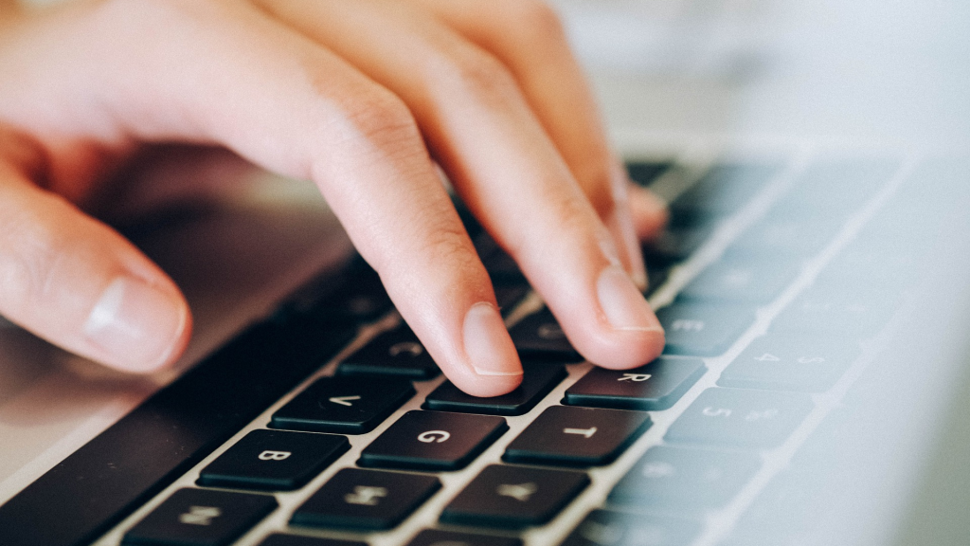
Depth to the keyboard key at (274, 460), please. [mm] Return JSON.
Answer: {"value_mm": 188}
